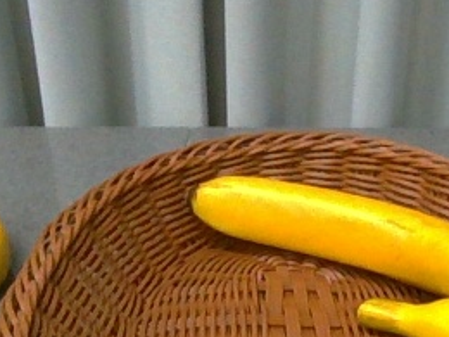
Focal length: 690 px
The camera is 9.0 inches above the tabletop.
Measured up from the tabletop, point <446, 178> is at 2.5 inches.
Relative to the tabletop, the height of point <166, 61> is 2.3 inches.
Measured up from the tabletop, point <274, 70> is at 1.9 inches.
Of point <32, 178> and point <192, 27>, point <32, 178> is lower.
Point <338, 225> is 1.9 inches above the tabletop.
